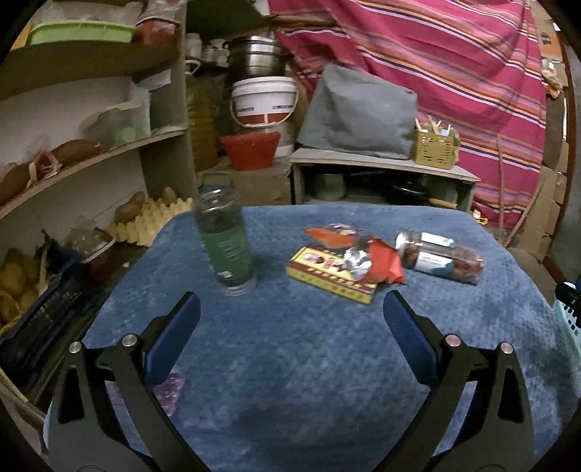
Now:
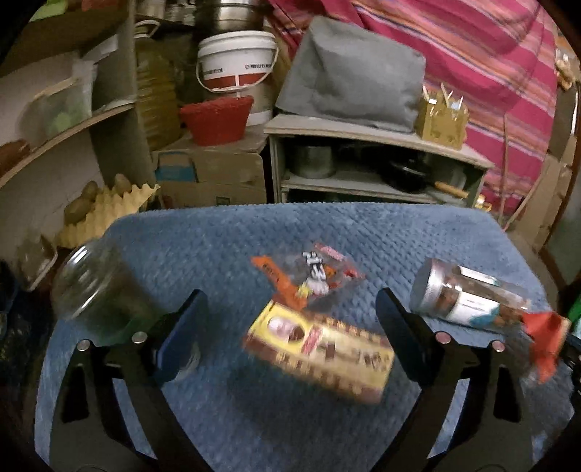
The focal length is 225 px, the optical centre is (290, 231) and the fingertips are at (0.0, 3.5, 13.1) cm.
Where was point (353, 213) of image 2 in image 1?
[355, 209]
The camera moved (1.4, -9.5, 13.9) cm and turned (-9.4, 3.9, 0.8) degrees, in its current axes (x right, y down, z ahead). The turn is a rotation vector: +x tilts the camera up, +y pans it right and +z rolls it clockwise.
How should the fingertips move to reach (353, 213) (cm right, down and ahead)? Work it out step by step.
Same point in image 1: (355, 209)
Lens distortion: small
With the camera's turn undone = (355, 209) rotated by (9.4, -3.9, -0.8) degrees = (340, 171)
Parallax in y = 171 - 213 = -42 px
Pixels from centre = 171 - 231 = -60 px
Depth = (focal length * move down - pixels from centre * move ahead) / parallax = (225 * (-9.5) - (-60) * 13.9) / (-42) = (-2137.5 - (-834)) / (-42) = -1303.5 / (-42) = 31.0 cm
Right of the camera ≈ 8.9 cm
Down from the camera ≈ -2.6 cm
From the fingertips = (right, down, depth) - fingertips = (8.9, -2.6, 31.0) - (0.0, 3.5, 13.1) = (8.9, -6.1, 17.9) cm
Would closing now pinch that exact spot? no
